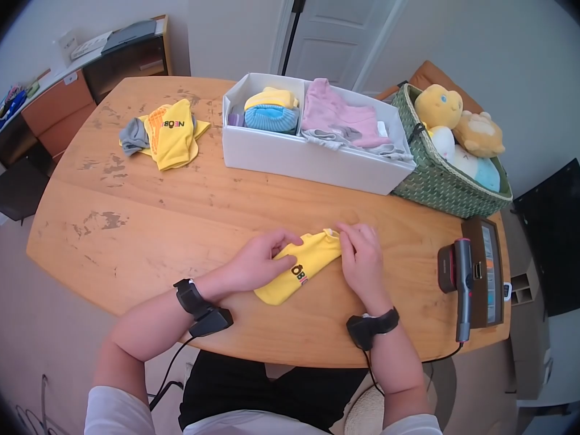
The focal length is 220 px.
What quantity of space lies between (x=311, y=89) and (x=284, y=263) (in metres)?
0.370

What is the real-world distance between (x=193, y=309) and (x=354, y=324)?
258mm

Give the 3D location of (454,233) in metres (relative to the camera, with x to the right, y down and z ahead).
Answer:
(0.478, 0.046, 0.520)

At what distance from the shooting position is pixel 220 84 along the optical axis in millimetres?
576

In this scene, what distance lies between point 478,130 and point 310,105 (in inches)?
18.52

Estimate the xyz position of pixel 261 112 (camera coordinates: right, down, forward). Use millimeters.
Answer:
(-50, -178, 346)

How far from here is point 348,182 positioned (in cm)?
47.3

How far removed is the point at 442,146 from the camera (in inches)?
17.20

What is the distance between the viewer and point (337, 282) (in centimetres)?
38.8

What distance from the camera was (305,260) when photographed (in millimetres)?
379

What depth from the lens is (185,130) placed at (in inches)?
16.83

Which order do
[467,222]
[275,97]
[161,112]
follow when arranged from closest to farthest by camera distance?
[275,97] < [161,112] < [467,222]

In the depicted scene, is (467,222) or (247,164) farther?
(467,222)

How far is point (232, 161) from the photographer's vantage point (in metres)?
0.439

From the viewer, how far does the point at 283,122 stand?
349 millimetres

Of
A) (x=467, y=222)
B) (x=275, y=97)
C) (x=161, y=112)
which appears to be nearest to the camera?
(x=275, y=97)

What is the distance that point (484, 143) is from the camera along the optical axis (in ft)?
1.285

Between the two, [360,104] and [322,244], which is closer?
[322,244]

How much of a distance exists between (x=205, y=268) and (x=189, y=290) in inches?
3.37

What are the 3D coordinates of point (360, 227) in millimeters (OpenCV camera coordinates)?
(124, 17, 383)

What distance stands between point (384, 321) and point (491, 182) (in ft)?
1.661

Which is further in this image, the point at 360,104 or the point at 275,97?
the point at 360,104

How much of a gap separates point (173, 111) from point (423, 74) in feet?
5.218
